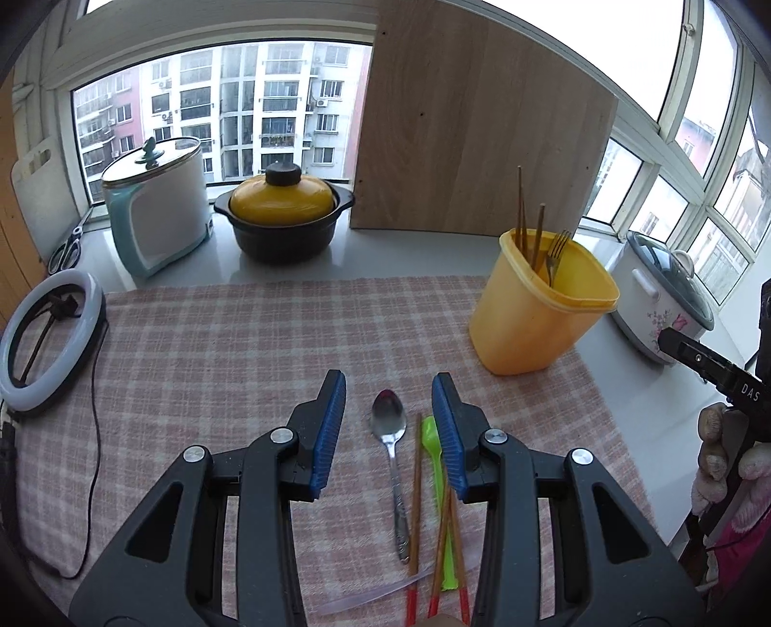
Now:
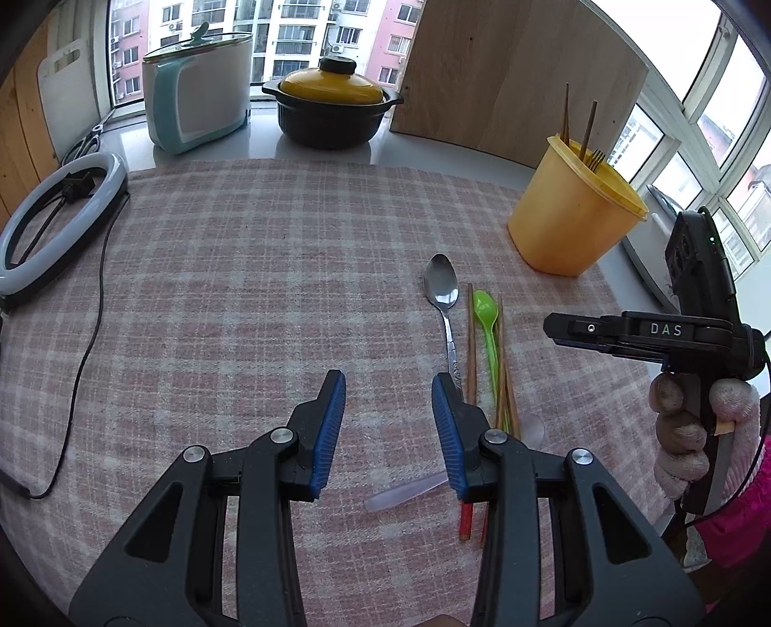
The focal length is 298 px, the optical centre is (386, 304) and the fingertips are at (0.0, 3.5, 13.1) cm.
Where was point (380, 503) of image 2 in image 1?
[334, 607]
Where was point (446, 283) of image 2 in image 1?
[391, 424]
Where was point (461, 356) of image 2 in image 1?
[407, 487]
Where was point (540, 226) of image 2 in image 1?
[498, 336]
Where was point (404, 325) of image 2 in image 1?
[351, 465]
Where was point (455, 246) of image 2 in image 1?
[408, 370]
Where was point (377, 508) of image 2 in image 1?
[332, 611]
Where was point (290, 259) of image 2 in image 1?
[248, 405]
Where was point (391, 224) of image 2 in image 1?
[342, 355]
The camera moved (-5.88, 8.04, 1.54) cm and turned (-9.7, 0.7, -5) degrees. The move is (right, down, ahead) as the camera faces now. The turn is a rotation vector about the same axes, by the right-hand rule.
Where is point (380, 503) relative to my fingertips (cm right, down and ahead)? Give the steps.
In image 1: (334, 607)
Lens distortion: too large to triangulate
Estimated depth ~ 15.0 cm
Right of the camera ~ -0.4 cm
Down from the camera ~ 12.0 cm
Offset = (right, down, depth) - fingertips = (-0.4, 12.0, 15.0) - (0.0, 3.5, 13.1) = (-0.4, 8.5, 1.9) cm
Would the fingertips close on that exact spot? no
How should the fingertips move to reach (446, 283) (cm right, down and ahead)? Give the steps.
In image 1: (391, 424)
Lens distortion: too large to triangulate
Estimated depth ~ 26.5 cm
Right of the camera = (x - centre x) * depth / focal length = (446 - 386) * 26.5 / 298 = 5.3 cm
Down from the camera = (y - centre y) * depth / focal length = (283 - 304) * 26.5 / 298 = -1.9 cm
Offset = (right, down, depth) - fingertips = (5.3, -1.9, 26.5) - (0.0, 3.5, 13.1) = (5.3, -5.4, 13.4) cm
Would the fingertips close on that exact spot? no
